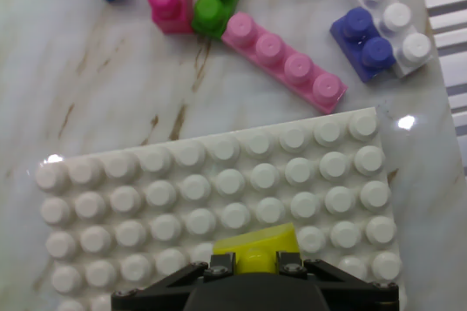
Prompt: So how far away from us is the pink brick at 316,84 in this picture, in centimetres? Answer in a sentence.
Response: Along the camera's viewing axis, the pink brick at 316,84 is 35.4 centimetres out.

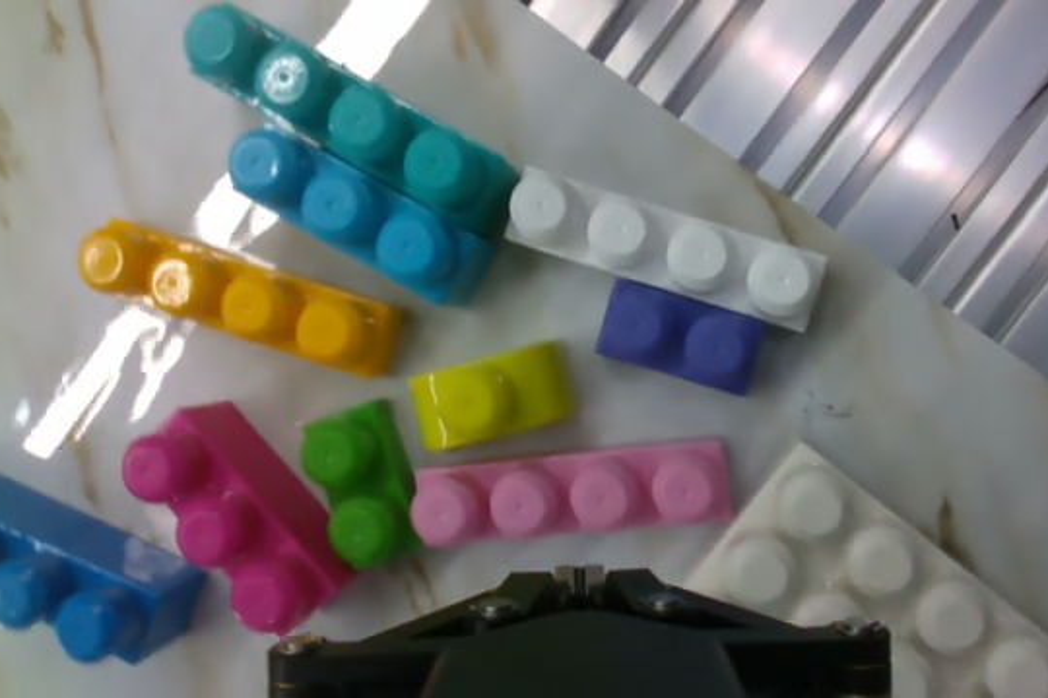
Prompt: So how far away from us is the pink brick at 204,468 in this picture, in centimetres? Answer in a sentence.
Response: Along the camera's viewing axis, the pink brick at 204,468 is 34.3 centimetres out.

